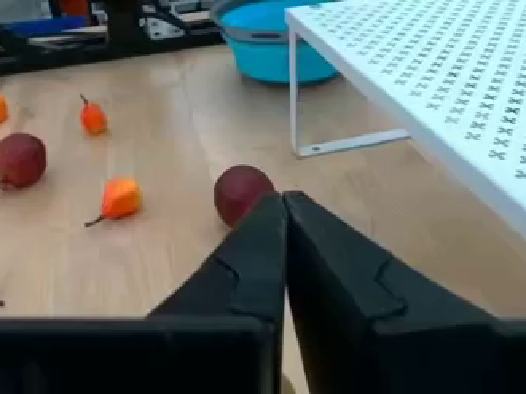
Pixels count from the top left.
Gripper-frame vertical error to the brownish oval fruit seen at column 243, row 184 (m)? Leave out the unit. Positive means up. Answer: -0.121
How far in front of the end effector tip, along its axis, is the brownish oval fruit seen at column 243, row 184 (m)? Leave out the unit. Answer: 0.248
